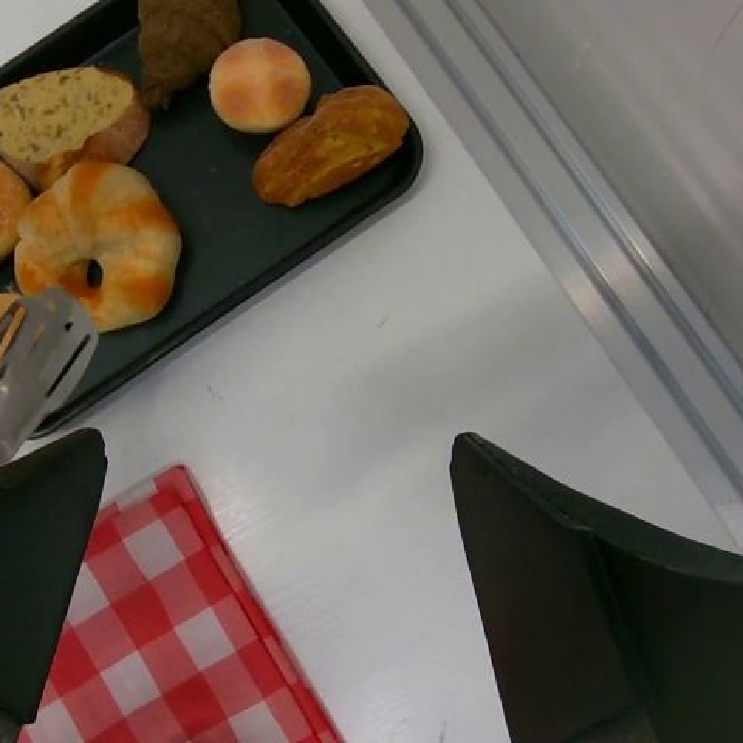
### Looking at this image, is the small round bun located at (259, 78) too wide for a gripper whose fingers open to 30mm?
yes

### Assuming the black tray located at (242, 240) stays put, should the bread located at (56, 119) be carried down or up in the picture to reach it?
down

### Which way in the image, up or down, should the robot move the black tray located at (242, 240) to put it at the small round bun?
up

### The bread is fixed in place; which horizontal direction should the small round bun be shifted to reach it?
left

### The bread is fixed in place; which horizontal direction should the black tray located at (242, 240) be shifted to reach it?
left

